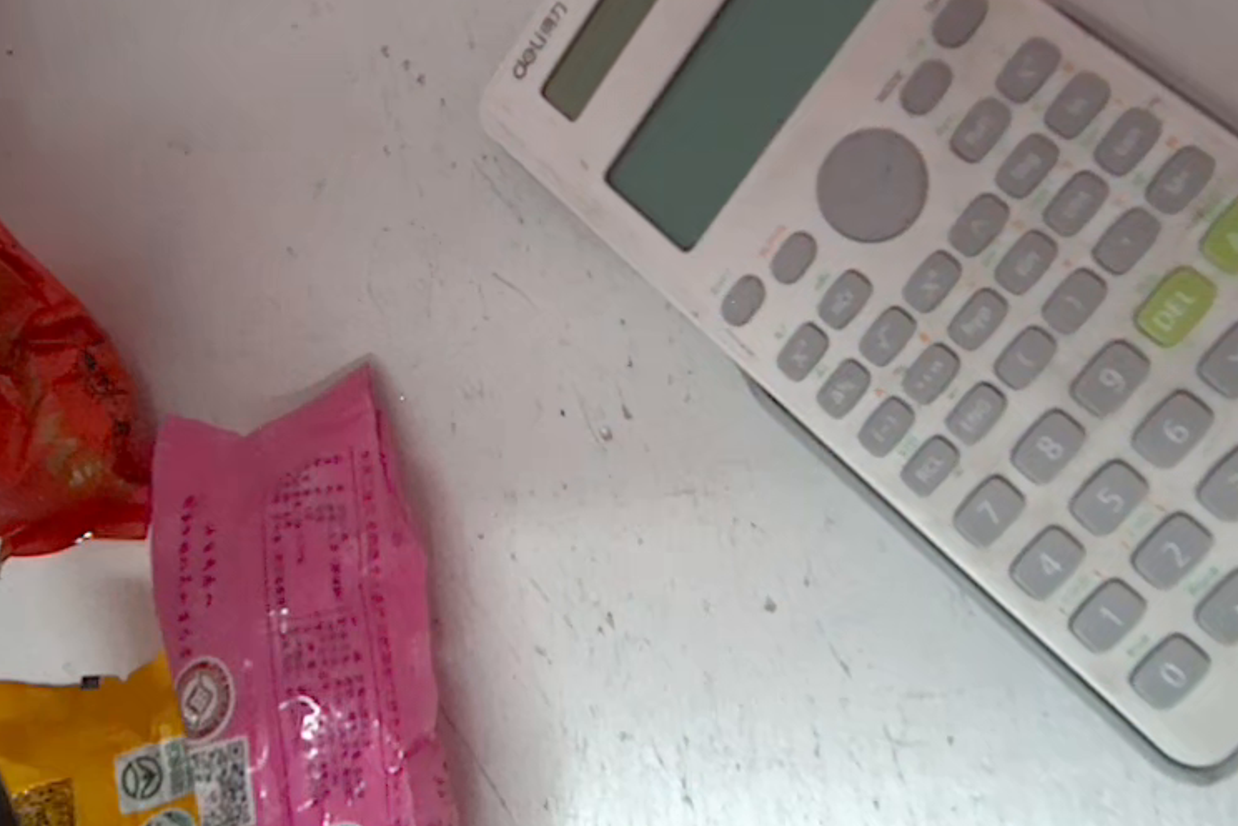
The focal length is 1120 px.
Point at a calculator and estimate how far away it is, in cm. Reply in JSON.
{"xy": [1150, 385], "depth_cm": 18.2}
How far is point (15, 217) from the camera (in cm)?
31.0
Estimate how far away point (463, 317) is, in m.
0.251
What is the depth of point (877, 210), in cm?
19.8
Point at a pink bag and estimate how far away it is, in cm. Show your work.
Pixel: (285, 543)
Edges: (191, 738), (435, 692)
Apparent size = sqrt((435 - 191)**2 + (738 - 692)**2) = 248 px
Actual size ~ 5.2 cm
Distance = focal length * actual size / apparent size = 1120 * 5.2 / 248 = 23.5 cm
